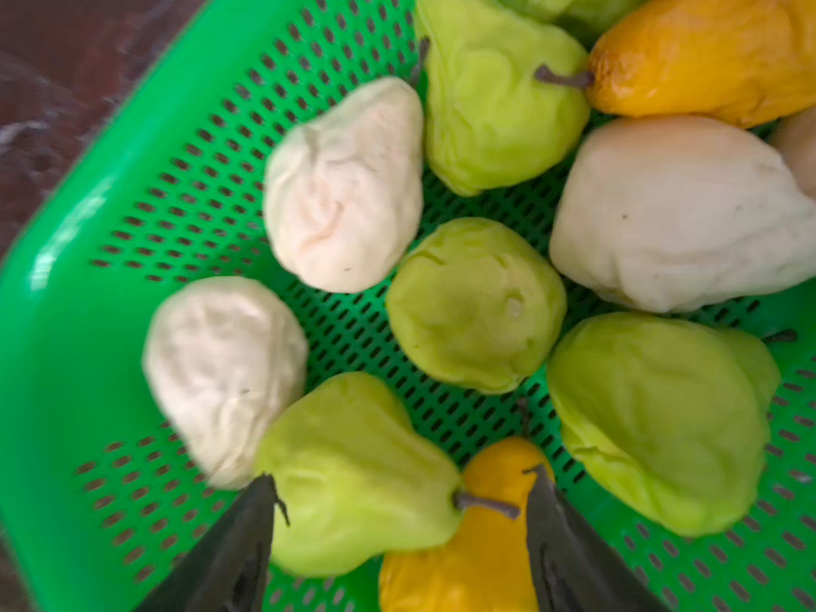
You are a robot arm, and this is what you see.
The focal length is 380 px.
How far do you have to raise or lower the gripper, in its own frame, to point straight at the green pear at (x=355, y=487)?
Down: 2.8 centimetres

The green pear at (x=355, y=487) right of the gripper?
No

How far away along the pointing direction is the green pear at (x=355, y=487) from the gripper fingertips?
~2.2 centimetres

